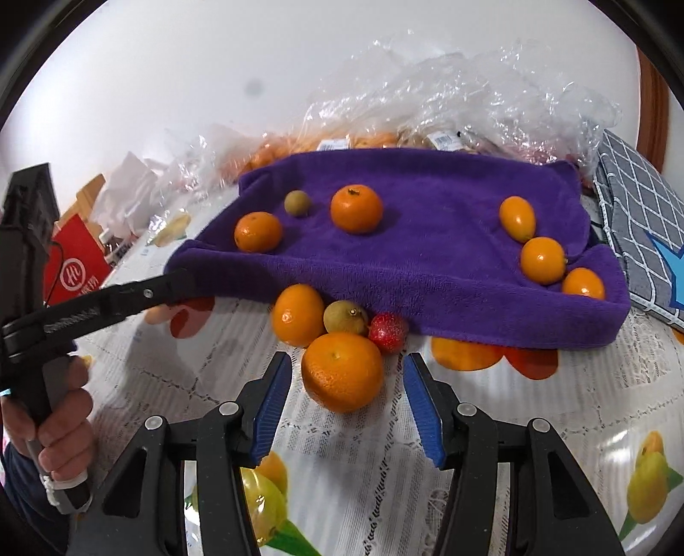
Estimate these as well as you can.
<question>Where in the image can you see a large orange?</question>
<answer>(342, 371)</answer>
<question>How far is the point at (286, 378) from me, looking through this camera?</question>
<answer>10.7 centimeters.</answer>
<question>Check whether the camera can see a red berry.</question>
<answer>Yep.</answer>
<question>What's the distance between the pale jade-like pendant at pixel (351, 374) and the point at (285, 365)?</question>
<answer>I can't see the pale jade-like pendant here.</answer>
